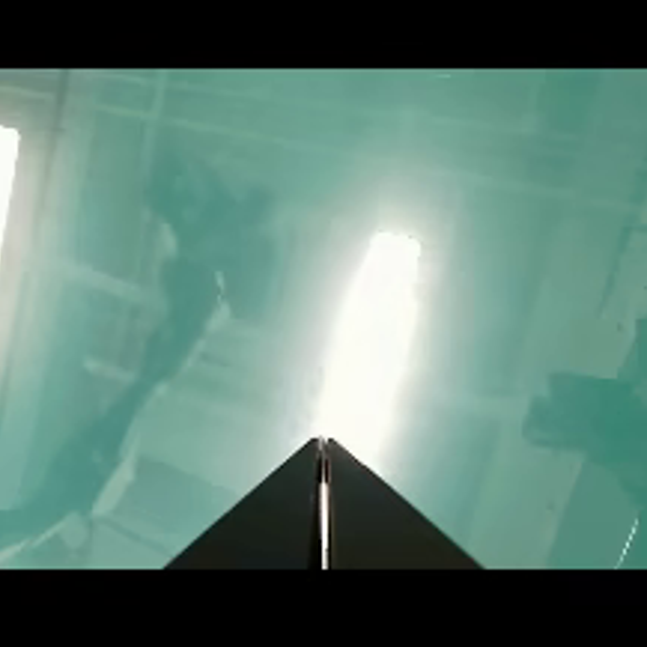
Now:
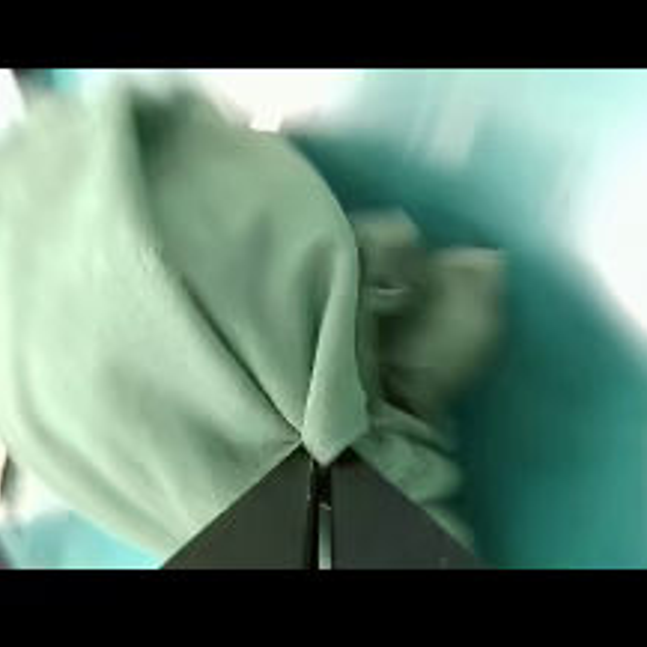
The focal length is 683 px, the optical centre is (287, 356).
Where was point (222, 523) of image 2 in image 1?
on the gripper
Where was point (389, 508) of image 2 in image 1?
on the gripper
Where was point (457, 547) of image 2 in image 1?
on the gripper
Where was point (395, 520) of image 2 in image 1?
on the gripper
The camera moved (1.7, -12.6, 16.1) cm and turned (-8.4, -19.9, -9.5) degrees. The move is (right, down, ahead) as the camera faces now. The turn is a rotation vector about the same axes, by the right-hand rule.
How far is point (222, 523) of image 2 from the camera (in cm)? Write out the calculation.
Same point in image 1: it moves with the camera, so can't triangulate
Depth ≈ 11.8 cm
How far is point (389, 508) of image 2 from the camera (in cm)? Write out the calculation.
Same point in image 1: it moves with the camera, so can't triangulate
Depth ≈ 12.9 cm
